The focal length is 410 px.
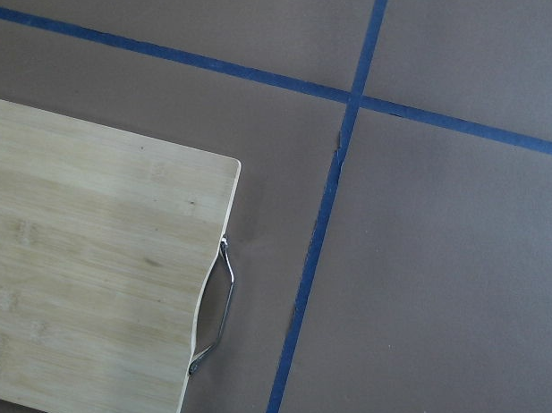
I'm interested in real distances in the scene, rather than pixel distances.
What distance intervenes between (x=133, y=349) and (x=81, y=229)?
0.109 metres

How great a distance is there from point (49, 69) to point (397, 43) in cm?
30.2

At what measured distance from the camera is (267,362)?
35.3 cm

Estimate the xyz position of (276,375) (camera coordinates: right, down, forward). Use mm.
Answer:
(1, 145, 352)

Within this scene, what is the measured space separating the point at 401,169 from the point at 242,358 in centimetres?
21.1

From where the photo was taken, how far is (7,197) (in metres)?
0.346

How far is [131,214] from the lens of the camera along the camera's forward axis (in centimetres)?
34.4

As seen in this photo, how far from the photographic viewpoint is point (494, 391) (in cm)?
34.8

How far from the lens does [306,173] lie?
0.354 metres

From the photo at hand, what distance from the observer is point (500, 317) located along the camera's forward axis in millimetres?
349

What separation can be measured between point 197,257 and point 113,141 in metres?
0.120

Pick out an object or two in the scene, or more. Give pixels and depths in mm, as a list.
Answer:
- metal handle [227,303]: 354 mm

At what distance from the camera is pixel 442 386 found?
13.74 inches

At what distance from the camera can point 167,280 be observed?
0.344 m

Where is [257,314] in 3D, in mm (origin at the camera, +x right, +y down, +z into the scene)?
(-16, 92, 353)
